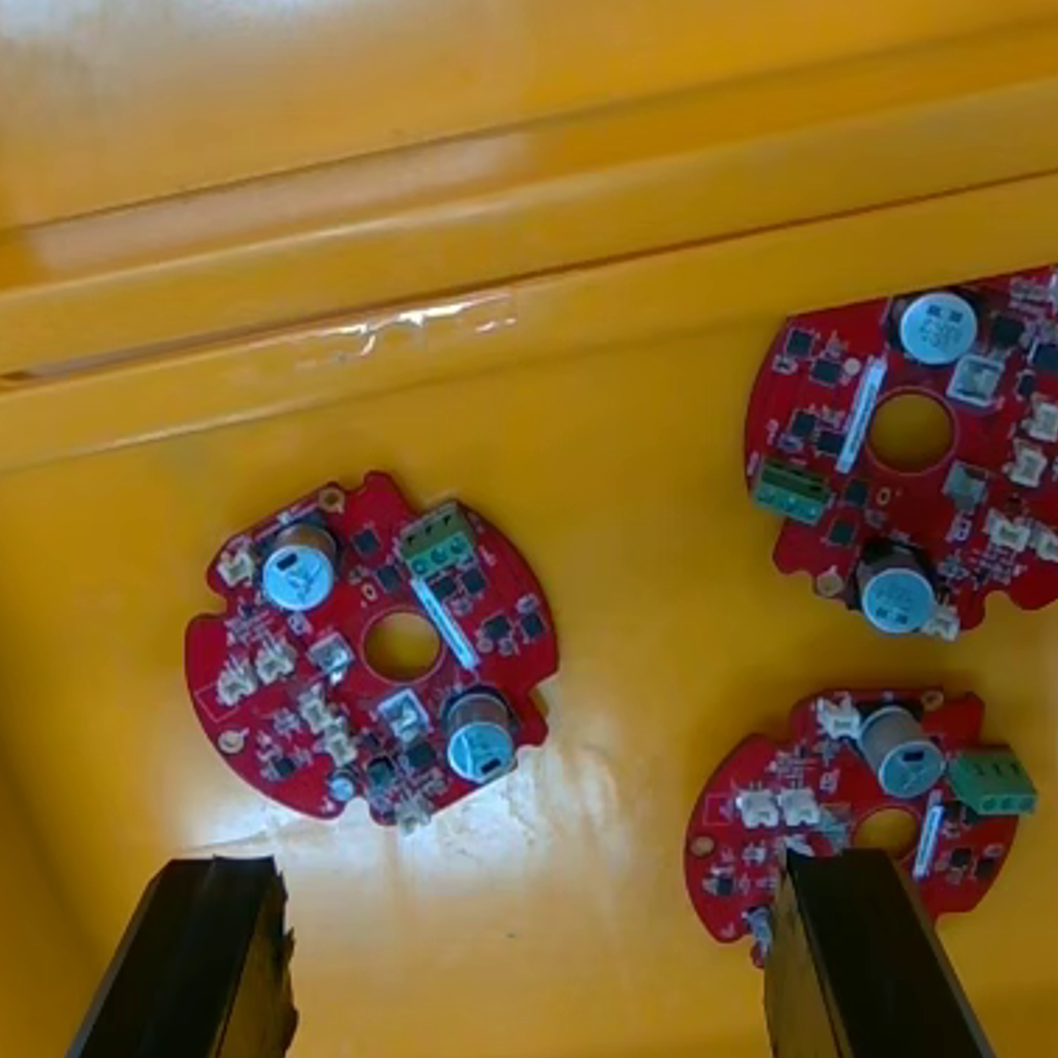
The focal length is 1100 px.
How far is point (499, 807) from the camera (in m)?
0.299
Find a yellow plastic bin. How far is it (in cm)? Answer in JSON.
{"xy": [267, 9], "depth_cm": 23.9}
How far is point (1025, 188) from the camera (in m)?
0.182
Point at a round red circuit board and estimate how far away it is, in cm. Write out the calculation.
Location: (737, 841)
Opposite edges: (687, 849), (1019, 772)
Size in the image = √((1019 − 687)² + (849 − 772)²) = 341 px
Real size ≈ 8.7 cm
Depth = focal length × real size / size in the image = 1100 × 8.7 / 341 = 28.1 cm
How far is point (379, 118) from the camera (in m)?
0.245
